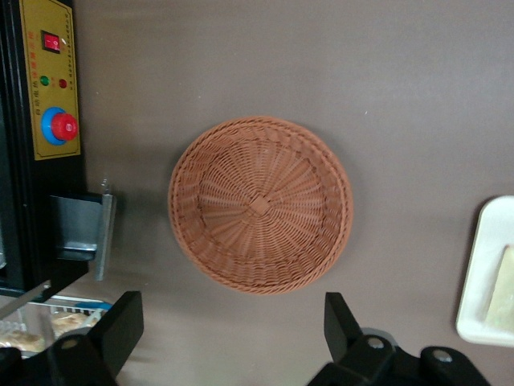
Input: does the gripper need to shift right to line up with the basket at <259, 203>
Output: yes
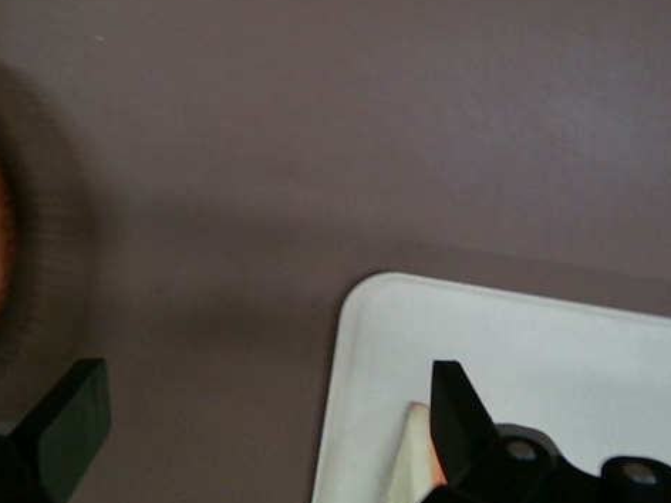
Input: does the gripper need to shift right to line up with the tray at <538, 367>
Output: yes
